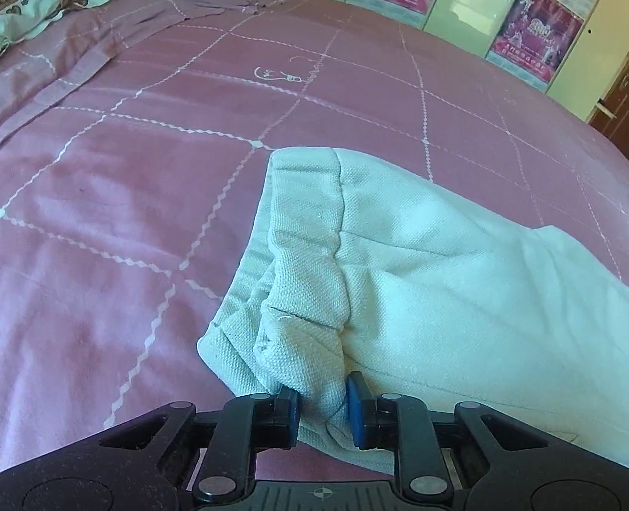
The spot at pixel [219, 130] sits 28.1 centimetres from the camera.
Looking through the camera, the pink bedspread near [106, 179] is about 21.1 centimetres away.
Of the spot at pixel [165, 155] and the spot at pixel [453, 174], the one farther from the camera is the spot at pixel [453, 174].
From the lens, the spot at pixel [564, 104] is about 154.0 centimetres away.
